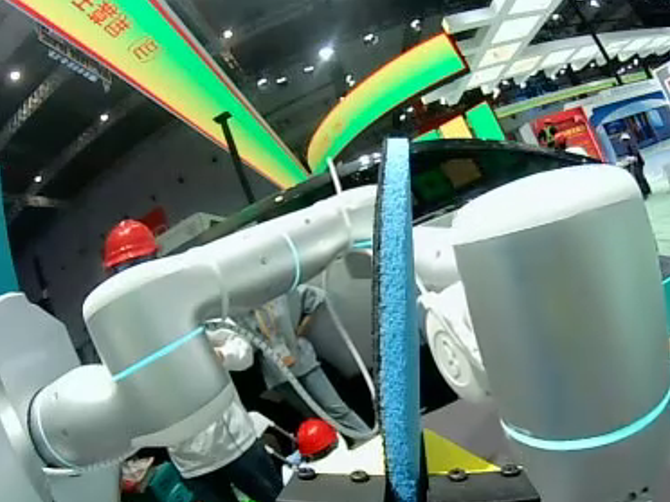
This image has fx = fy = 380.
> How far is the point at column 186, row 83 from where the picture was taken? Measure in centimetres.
563.4 centimetres
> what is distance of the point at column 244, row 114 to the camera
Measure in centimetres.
663.9 centimetres
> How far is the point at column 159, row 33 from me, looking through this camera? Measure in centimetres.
471.5 centimetres
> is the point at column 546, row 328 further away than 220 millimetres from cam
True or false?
False
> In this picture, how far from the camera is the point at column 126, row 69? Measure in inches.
192.9 inches
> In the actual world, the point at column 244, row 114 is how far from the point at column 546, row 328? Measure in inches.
284.6 inches
